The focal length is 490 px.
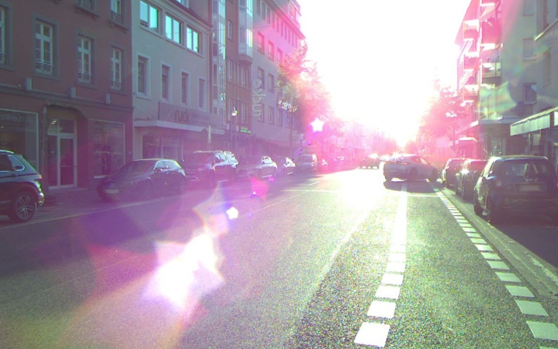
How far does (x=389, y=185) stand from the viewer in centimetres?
2155

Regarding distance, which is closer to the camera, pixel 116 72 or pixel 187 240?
pixel 187 240

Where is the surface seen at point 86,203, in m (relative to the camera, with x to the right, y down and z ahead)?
(-6.07, 0.87, 15.45)

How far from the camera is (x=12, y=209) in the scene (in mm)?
11296

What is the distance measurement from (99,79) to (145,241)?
15759 mm

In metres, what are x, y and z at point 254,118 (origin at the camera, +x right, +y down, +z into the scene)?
(-2.20, -4.84, 43.80)

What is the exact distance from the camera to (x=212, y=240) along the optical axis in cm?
824

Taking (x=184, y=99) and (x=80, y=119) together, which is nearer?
(x=80, y=119)

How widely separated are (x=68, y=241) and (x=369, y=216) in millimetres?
6476

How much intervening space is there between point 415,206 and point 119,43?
16307mm

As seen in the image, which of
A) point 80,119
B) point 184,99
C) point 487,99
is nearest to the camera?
point 80,119

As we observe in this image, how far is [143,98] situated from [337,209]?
1590 cm

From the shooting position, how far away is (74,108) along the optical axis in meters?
19.9

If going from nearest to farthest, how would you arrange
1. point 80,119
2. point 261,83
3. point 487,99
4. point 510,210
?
1. point 510,210
2. point 80,119
3. point 487,99
4. point 261,83

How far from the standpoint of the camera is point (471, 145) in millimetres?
49164

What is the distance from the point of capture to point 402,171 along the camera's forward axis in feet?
92.8

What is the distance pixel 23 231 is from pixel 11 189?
2564mm

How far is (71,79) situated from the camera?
19974 mm

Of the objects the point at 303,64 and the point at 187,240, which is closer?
the point at 187,240

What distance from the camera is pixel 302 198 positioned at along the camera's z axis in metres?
15.1

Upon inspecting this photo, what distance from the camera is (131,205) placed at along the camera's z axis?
45.4ft

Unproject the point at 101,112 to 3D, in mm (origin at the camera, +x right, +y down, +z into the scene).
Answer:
(-7957, -2669, 21925)

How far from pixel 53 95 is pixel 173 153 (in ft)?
35.2
